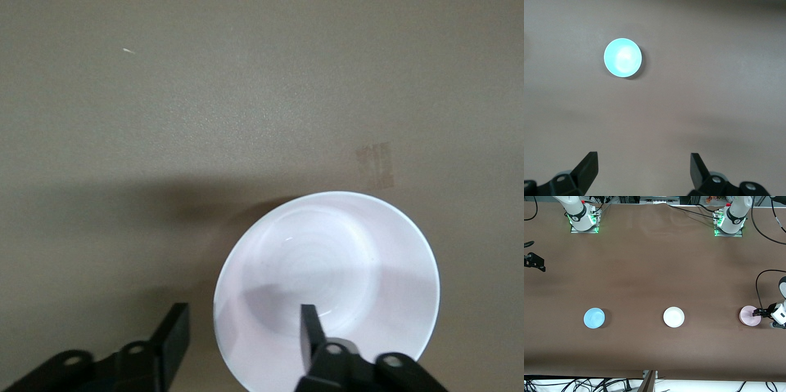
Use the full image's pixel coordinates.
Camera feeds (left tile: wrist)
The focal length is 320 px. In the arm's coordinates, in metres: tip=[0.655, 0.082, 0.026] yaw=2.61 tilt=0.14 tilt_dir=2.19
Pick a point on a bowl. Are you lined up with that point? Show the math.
Bowl: at (327, 279)
Going straight down, the gripper lands at: (241, 294)
Gap right in the image ~ 0.057 m
Gap up in the image ~ 0.004 m
Image right, in the arm's axes = (cos(yaw), sin(yaw)) = (cos(2.61), sin(2.61)) = (-0.862, 0.507)
Image up, in the arm's axes = (-sin(yaw), cos(yaw)) = (-0.507, -0.862)
Move = gap right * image right + gap up * image up = 0.057 * (-0.862, 0.507) + 0.004 * (-0.507, -0.862) = (-0.051, 0.025) m
Goal = tip + move = (0.655, 0.082) + (-0.051, 0.025) = (0.604, 0.107) m
Distance to move = sqrt((-0.051)**2 + 0.025**2) = 0.057 m
Lined up (within 0.02 m)? 0.057 >= 0.02, so no
